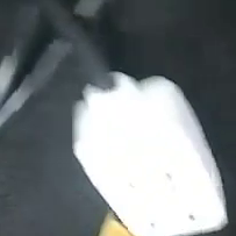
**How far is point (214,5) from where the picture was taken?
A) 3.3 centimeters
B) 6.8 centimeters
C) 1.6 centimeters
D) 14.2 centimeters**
D

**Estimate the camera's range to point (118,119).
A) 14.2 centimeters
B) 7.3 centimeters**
A

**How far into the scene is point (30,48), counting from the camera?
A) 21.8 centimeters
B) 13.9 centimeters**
B

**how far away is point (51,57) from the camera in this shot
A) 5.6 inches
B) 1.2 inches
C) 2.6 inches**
A

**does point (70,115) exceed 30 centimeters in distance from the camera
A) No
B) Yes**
A

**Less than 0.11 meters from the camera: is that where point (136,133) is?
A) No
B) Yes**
A

